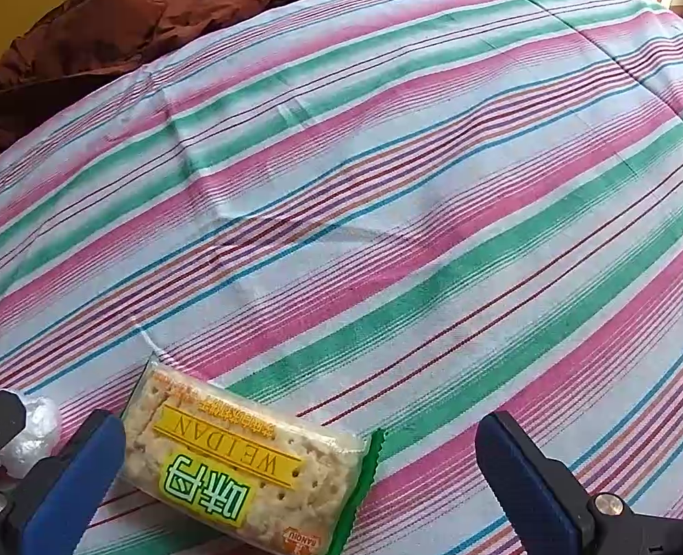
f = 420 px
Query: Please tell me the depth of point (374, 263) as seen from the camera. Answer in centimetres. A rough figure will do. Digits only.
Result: 19
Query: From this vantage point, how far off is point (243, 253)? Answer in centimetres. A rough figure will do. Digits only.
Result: 20
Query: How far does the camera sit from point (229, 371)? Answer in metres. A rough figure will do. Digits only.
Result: 0.17
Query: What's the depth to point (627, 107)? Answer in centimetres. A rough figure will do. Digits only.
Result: 23
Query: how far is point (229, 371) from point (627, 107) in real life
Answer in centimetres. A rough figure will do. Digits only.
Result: 30
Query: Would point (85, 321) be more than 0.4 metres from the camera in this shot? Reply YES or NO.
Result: NO
